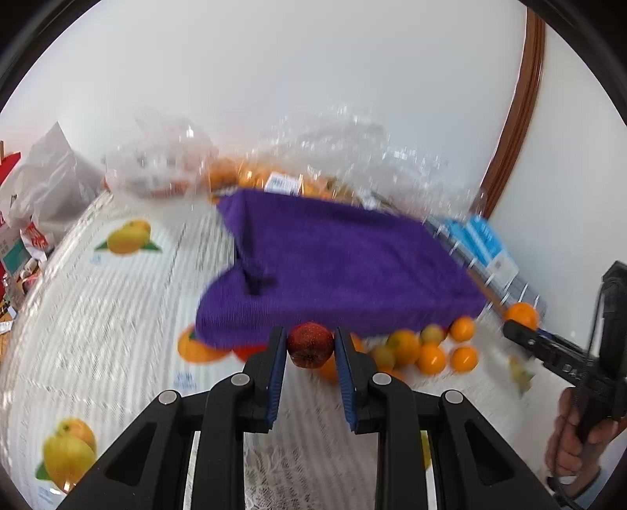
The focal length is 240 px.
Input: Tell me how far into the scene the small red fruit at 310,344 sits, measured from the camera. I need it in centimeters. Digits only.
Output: 11.6
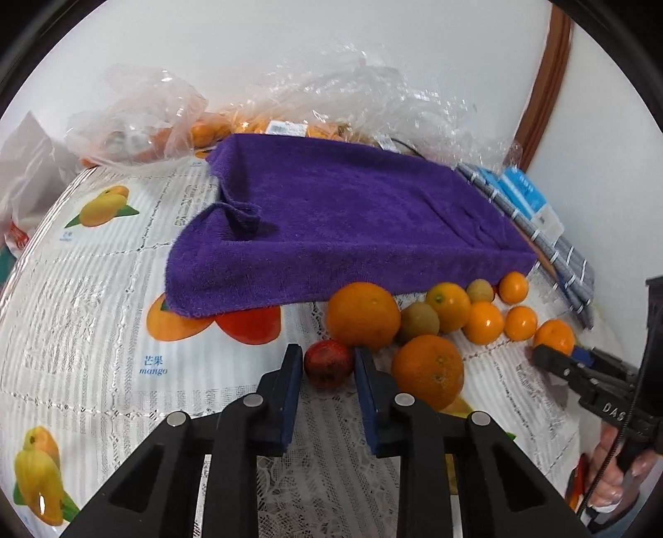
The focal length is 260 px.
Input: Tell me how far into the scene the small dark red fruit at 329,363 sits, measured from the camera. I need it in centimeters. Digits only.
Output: 11.5
